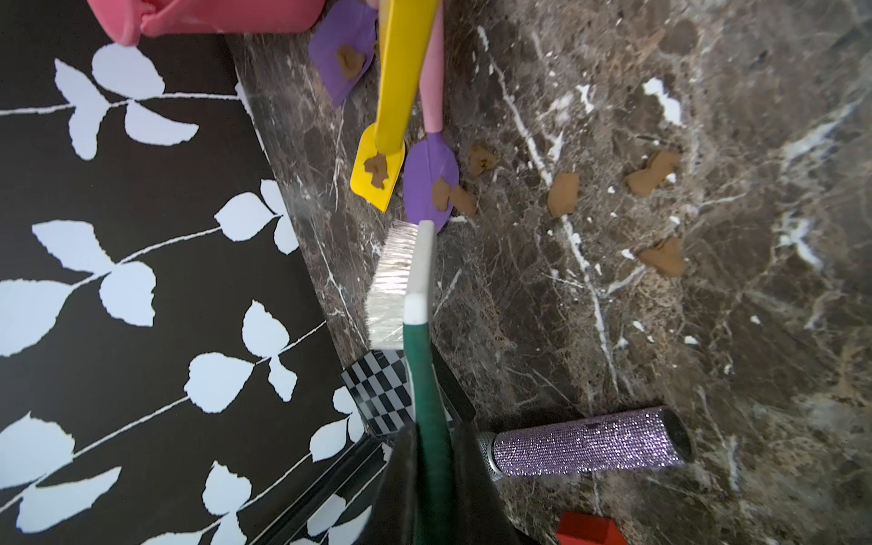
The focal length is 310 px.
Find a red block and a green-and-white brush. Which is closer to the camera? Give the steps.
Red block: pixel (582, 528), depth: about 31.8 cm
Green-and-white brush: pixel (401, 290), depth: about 13.1 cm
Comparison: 13.1 < 31.8
Closer: green-and-white brush
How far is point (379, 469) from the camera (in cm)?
66.3
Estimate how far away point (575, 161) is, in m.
0.22
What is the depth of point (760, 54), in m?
0.15
